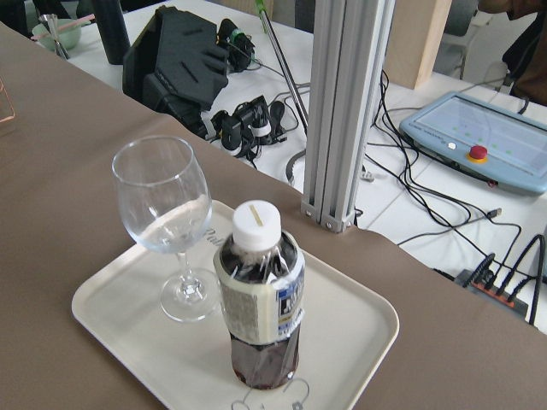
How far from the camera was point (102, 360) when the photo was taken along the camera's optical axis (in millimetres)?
395

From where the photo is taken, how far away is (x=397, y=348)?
0.40m

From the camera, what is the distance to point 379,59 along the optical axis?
358 mm

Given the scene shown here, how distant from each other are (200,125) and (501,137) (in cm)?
61.0

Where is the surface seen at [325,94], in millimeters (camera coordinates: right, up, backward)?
(51, 109, -395)

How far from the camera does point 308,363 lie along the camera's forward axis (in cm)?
38.9

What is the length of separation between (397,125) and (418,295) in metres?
0.53

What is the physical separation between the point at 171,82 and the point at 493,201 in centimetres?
63.3

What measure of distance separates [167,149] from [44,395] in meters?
0.26

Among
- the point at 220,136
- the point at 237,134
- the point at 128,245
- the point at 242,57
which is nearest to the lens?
the point at 128,245

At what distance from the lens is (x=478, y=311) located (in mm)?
431

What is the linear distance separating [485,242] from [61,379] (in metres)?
0.61

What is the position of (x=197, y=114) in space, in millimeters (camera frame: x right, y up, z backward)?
(-159, 182, -808)

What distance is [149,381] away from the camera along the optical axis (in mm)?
377

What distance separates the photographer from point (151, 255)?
488 millimetres

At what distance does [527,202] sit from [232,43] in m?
0.76

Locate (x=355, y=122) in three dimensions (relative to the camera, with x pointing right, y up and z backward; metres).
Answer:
(0.080, 0.080, -0.391)

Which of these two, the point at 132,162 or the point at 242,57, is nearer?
the point at 132,162

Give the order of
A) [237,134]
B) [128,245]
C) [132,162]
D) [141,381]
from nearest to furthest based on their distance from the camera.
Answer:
[132,162]
[141,381]
[128,245]
[237,134]

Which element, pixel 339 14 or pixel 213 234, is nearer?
pixel 339 14

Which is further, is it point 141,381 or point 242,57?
point 242,57

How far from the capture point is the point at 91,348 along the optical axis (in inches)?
15.93

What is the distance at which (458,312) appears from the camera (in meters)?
0.43
